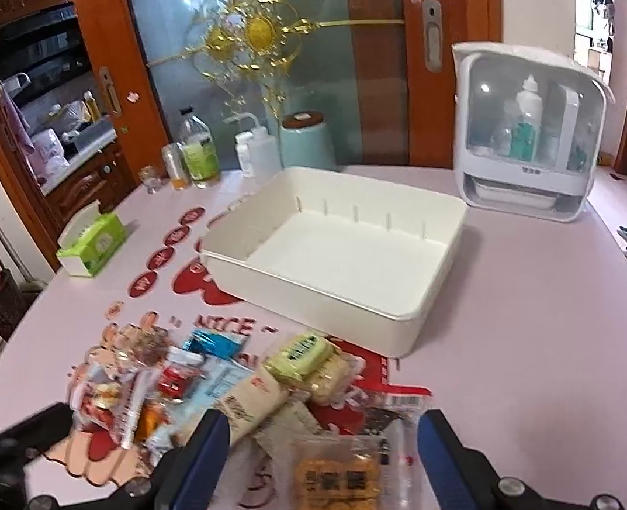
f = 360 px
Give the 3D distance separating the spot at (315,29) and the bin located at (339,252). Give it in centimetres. 48.5
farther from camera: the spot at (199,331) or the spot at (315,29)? spot at (315,29)
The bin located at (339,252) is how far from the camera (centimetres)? 54.9
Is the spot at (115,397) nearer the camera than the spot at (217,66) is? Yes.
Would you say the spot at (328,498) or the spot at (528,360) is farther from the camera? spot at (528,360)
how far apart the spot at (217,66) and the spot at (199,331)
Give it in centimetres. 63.2
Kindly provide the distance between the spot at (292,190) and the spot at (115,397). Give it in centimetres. 43.8
